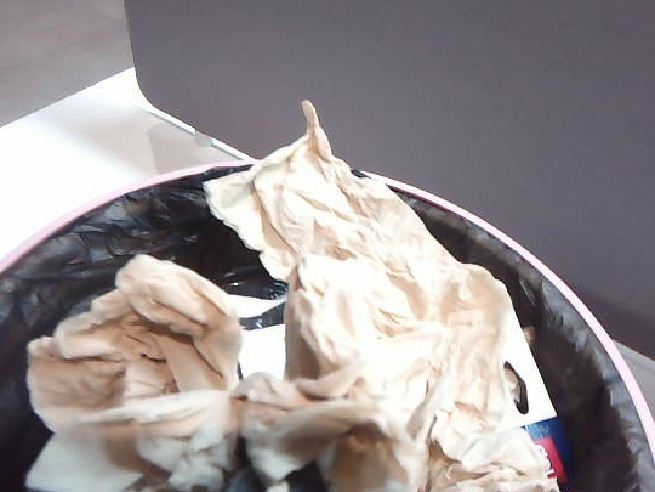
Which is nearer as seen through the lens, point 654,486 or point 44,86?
point 654,486

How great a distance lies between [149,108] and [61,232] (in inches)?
23.05

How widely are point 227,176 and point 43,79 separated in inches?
85.20

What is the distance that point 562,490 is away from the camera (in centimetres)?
19.3

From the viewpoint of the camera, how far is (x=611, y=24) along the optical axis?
36.4 centimetres

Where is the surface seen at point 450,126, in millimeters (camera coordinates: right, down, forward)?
(107, -103, 479)

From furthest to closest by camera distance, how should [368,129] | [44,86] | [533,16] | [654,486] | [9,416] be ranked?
[44,86] → [368,129] → [533,16] → [9,416] → [654,486]

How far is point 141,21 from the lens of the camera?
2.041ft

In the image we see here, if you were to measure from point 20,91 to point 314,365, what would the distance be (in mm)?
2234

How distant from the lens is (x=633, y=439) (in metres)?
0.184

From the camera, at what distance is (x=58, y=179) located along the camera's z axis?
0.643 meters

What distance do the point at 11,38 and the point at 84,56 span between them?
1.071ft

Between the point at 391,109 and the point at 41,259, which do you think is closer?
the point at 41,259

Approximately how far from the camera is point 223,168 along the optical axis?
0.256 meters

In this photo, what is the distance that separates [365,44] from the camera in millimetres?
478

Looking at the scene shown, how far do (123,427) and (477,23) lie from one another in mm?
399

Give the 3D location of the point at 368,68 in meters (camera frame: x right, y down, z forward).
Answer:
(0.036, -0.158, 0.492)

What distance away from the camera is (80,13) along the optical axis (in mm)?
2455

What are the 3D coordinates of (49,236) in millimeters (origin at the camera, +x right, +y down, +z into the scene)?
(-110, -4, 220)

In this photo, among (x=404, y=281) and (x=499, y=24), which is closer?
(x=404, y=281)

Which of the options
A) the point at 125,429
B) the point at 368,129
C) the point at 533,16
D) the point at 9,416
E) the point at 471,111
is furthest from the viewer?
the point at 368,129

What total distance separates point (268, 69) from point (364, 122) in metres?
0.116

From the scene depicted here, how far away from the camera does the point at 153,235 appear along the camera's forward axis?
0.241 metres
